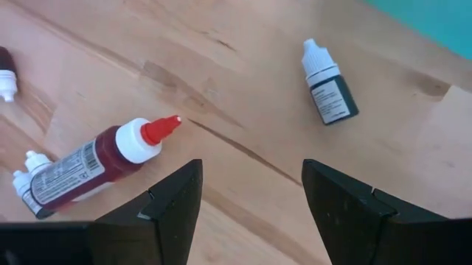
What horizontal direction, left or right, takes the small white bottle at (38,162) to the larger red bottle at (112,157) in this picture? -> right
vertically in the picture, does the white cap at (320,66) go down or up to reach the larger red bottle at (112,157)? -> down
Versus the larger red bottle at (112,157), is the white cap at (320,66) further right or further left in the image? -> right
